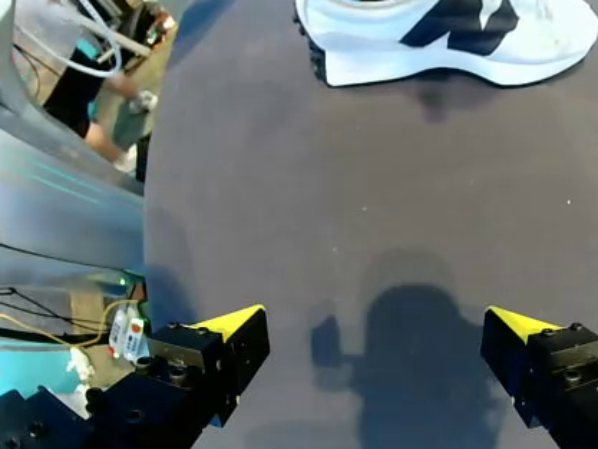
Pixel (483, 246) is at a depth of 18.7 cm.
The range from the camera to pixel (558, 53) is 15.5 cm.
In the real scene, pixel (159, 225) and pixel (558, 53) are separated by 42.0 cm, point to point.
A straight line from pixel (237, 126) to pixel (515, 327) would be 28.0 cm long.
